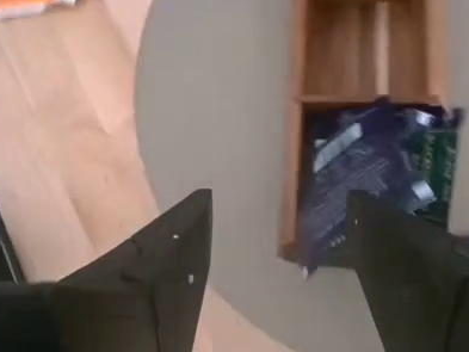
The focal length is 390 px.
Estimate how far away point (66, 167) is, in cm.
28.2
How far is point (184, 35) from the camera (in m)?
0.28
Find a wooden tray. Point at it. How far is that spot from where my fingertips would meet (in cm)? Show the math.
Where the fingertips would meet: at (284, 205), depth ≈ 10.9 cm
Wooden tray: at (368, 30), depth ≈ 24.6 cm
Ahead = object depth - fingertip depth = 24.6 - 10.9 = 13.7 cm
Right of the fingertips ≈ 6.6 cm
Down from the fingertips ≈ -8.8 cm
Straight-line distance = sqrt(ahead^2 + right^2 + down^2) = sqrt(13.7^2 + 6.6^2 + (-8.8)^2) = 17.6 cm
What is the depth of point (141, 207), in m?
0.26
